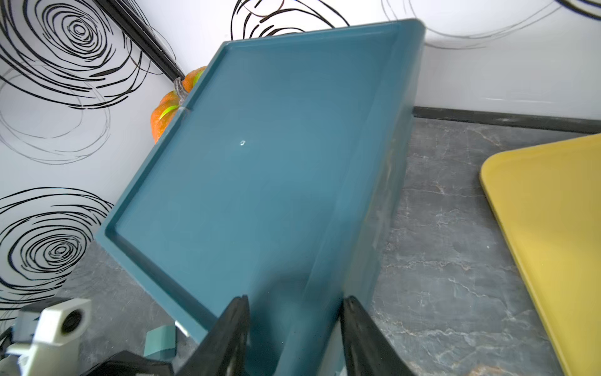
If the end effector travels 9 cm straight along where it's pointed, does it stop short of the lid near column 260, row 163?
no
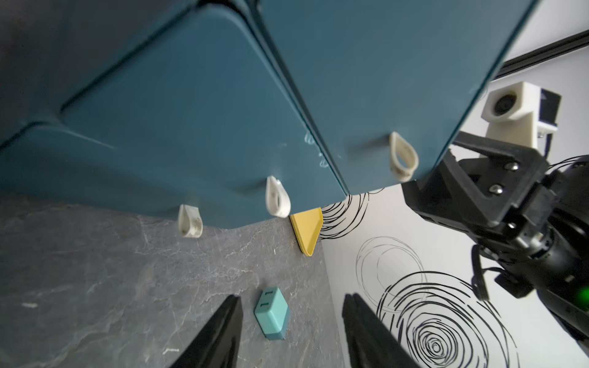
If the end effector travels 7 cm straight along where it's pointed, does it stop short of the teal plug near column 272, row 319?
yes
